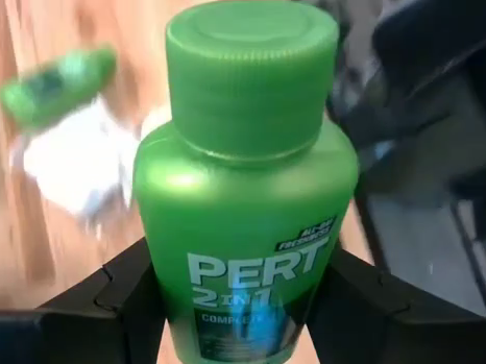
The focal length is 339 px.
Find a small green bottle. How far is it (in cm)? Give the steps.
Location: (246, 197)
Opposite edges: (134, 187), (355, 187)
Size in the image = 355 - 134 = 221 px
Actual size: about 3.9 cm
Distance = focal length * actual size / size in the image = 339 * 3.9 / 221 = 6.0 cm
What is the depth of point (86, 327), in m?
0.045
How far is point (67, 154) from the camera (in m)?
0.268
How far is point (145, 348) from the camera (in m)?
0.074
